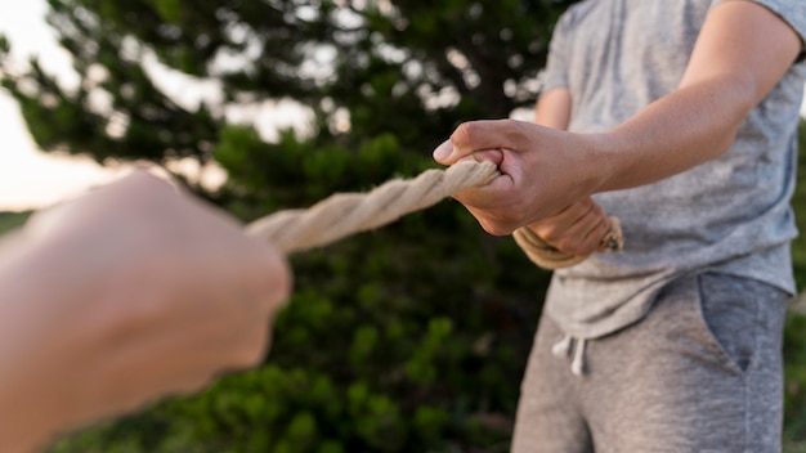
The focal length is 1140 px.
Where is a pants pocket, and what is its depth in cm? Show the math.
Position in the image: (731, 314)
Endpoints: (724, 274), (742, 371)
Apparent size = √((742 − 724)² + (371 − 274)²) = 99 px
Physical size ≈ 13.1 cm
Distance = focal length × physical size / apparent size = 1140 × 13.1 / 99 = 150.8 cm
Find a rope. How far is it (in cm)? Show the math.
Position in the image: (385, 212)
Endpoints: (246, 228), (619, 233)
Apparent size = √((619 − 246)² + (233 − 228)²) = 373 px
Physical size ≈ 34.1 cm
Distance = focal length × physical size / apparent size = 1140 × 34.1 / 373 = 104.2 cm
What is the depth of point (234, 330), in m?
0.834
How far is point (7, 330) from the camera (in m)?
0.768
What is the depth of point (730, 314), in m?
1.525
